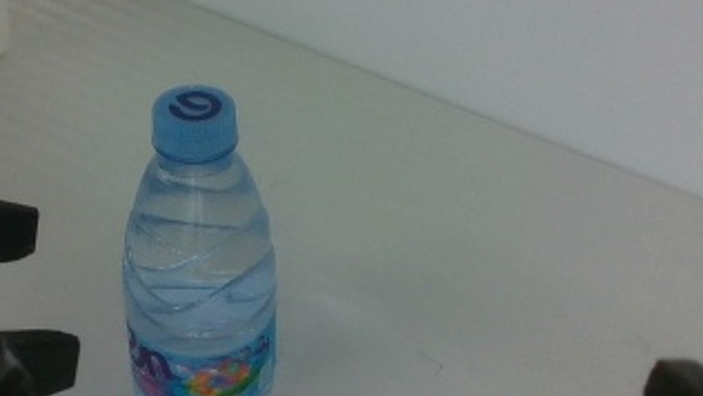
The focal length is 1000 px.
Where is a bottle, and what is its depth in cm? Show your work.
Pixel: (196, 268)
Opposite edges: (125, 262), (274, 262)
Apparent span = 274 - 125 = 149 px
Actual span ≈ 5.9 cm
Distance from the camera = focal length · actual span / apparent span = 1000 · 5.9 / 149 = 39.6 cm
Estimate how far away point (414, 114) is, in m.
0.664
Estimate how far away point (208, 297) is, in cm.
39.1
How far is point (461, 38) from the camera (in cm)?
64.7
